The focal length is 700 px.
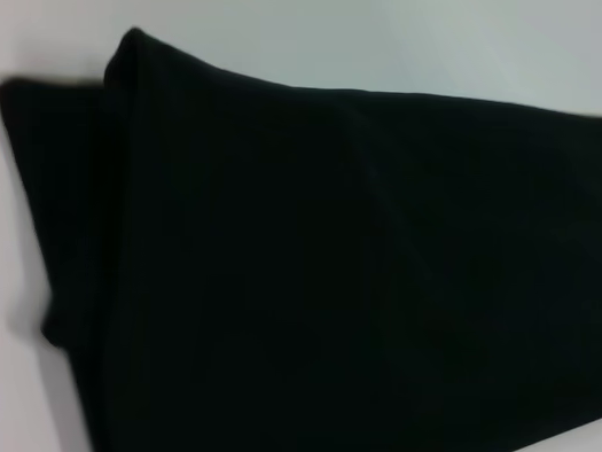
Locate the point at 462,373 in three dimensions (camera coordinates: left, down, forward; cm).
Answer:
(-7.7, 7.0, 33.4)

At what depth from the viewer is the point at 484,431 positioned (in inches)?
12.71

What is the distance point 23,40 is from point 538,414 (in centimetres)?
31.2

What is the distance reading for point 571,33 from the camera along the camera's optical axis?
2.299ft

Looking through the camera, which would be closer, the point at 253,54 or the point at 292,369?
the point at 292,369

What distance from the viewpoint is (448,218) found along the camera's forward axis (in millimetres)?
408

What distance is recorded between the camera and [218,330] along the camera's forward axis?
0.885 ft

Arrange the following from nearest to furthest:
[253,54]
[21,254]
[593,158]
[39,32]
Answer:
[21,254] < [39,32] < [253,54] < [593,158]

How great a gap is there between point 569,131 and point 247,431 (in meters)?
0.411

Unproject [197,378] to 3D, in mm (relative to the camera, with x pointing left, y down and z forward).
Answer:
(37, 55, 254)

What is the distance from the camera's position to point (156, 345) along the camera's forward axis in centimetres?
25.0

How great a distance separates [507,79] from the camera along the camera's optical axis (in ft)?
1.874

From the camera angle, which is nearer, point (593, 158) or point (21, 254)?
point (21, 254)

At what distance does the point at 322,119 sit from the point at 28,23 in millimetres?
154

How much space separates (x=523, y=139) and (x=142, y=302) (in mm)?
346

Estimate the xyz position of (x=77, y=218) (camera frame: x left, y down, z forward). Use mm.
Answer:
(90, -3, 280)

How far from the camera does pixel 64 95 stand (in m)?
0.316

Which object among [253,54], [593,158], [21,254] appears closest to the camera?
[21,254]

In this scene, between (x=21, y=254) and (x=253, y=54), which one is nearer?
(x=21, y=254)

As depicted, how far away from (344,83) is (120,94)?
0.603ft

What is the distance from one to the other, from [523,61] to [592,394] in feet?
1.049

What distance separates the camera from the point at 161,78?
30.5cm

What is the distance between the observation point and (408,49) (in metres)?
0.516
